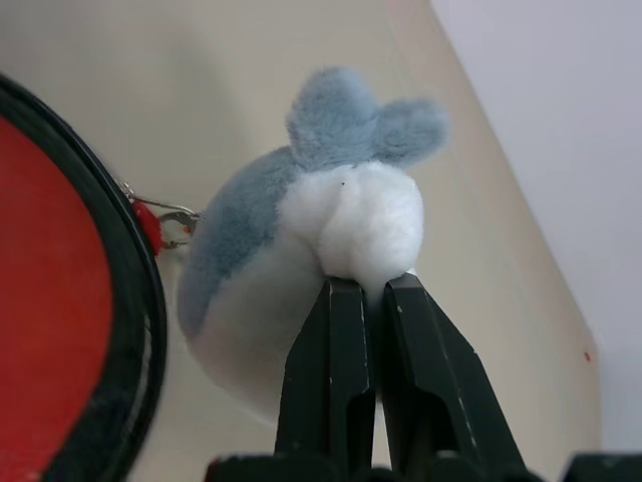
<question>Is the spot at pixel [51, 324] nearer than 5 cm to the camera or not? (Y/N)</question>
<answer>N.</answer>
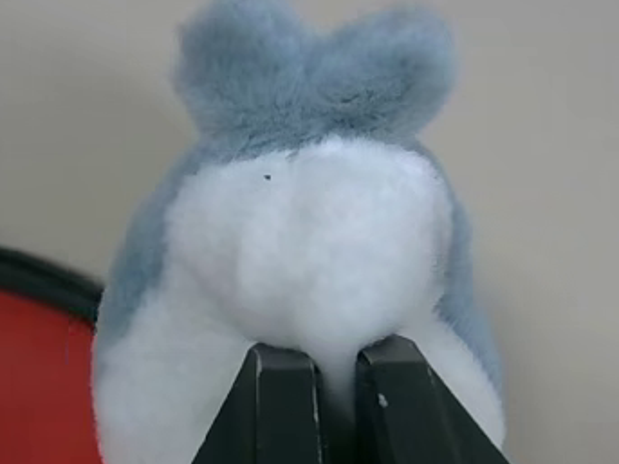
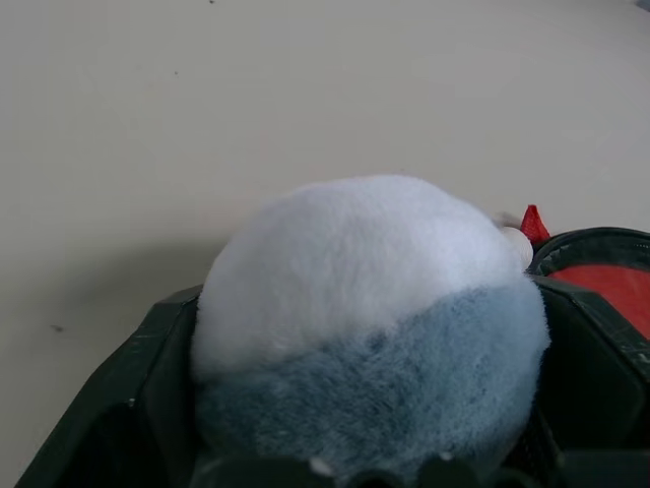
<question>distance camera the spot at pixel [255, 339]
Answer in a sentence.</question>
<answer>The camera is 6.5 cm from the spot at pixel [255, 339].</answer>
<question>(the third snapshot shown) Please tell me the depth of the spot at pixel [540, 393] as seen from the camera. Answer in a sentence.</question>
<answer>I'd say 7.9 cm.</answer>
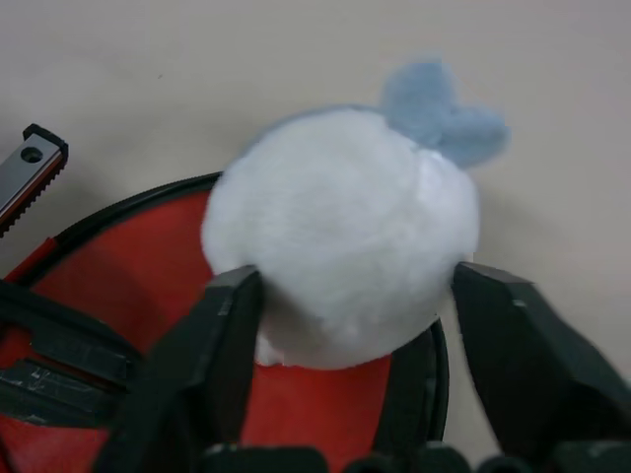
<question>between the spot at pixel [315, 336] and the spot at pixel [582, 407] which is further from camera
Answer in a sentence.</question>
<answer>The spot at pixel [315, 336] is more distant.</answer>
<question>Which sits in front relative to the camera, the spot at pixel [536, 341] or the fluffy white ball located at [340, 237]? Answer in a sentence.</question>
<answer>The spot at pixel [536, 341] is closer.</answer>
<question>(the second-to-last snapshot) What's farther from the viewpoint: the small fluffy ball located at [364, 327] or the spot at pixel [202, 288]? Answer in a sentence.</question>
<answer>The farther one is the spot at pixel [202, 288].</answer>
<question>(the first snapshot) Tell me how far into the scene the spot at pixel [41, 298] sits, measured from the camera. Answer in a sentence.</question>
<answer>It's about 13.2 cm away.</answer>
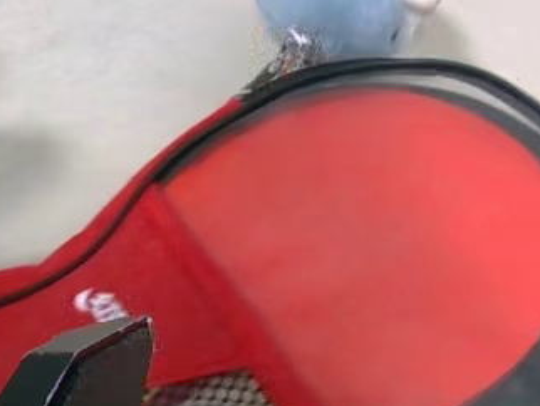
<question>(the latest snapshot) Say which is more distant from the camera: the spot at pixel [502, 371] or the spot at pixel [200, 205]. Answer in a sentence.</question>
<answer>It's the spot at pixel [200, 205].</answer>
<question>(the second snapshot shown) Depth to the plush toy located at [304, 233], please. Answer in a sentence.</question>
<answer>That's 9.0 cm.</answer>
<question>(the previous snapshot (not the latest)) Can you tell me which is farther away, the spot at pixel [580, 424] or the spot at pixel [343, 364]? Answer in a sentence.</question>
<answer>That's the spot at pixel [343, 364].</answer>
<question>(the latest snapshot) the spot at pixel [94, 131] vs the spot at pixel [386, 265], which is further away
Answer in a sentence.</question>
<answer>That would be the spot at pixel [94, 131].</answer>
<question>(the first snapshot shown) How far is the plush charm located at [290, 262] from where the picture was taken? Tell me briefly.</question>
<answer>Close to 9.5 cm.</answer>
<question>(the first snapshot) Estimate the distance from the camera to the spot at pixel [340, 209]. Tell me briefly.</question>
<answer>Roughly 8.6 cm.</answer>
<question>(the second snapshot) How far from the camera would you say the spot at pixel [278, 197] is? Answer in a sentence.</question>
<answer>The camera is 9.4 cm from the spot at pixel [278, 197].</answer>
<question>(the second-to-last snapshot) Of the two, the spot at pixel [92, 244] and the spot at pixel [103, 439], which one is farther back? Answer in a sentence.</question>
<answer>My answer is the spot at pixel [92, 244].</answer>
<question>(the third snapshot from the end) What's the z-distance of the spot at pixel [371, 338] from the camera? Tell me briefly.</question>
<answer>Maybe 6.2 cm.</answer>
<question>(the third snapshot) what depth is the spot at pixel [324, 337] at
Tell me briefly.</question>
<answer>Close to 6.2 cm.</answer>
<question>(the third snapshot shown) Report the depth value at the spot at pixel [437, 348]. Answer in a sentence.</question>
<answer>Its depth is about 6.3 cm.</answer>
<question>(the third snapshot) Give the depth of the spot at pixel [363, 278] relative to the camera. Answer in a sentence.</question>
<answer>Its depth is about 6.4 cm.</answer>
